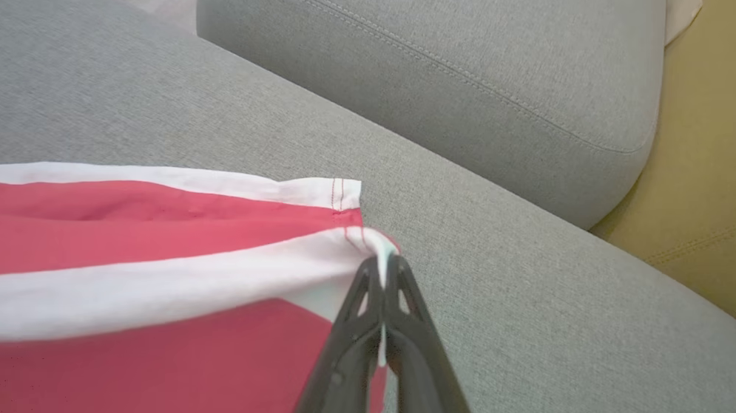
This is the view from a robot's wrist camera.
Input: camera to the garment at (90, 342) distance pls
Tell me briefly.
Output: Looking through the camera, the garment at (90, 342) is about 0.157 metres away.
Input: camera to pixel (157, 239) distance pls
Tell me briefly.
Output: Looking through the camera, pixel (157, 239) is about 0.177 metres away.
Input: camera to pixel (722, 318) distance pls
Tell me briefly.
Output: Looking through the camera, pixel (722, 318) is about 0.268 metres away.
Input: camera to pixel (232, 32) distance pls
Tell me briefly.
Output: Looking through the camera, pixel (232, 32) is about 0.422 metres away.
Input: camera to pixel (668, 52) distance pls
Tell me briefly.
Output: Looking through the camera, pixel (668, 52) is about 0.515 metres away.
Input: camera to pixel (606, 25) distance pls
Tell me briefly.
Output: Looking through the camera, pixel (606, 25) is about 0.439 metres away.
